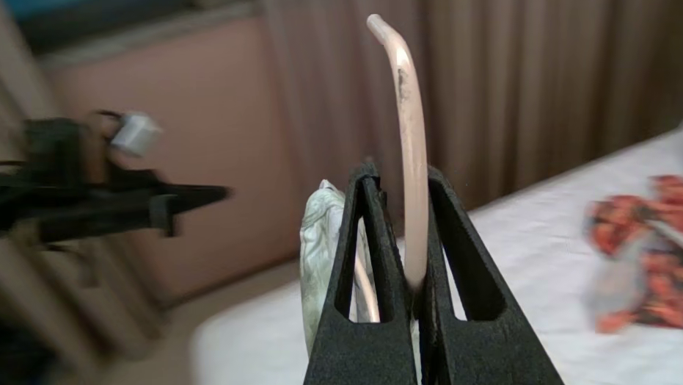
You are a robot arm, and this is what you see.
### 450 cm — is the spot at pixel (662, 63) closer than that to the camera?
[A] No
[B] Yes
B

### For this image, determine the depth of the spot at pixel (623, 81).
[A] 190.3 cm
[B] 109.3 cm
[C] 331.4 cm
A

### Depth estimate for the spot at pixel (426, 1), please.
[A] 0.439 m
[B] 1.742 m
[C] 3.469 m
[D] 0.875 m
B

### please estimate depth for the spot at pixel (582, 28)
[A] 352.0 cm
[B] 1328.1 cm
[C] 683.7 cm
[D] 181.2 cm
D

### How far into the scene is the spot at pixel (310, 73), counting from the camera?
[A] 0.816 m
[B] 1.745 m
B

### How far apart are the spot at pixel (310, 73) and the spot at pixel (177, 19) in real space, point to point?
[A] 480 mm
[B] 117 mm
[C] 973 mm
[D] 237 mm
A

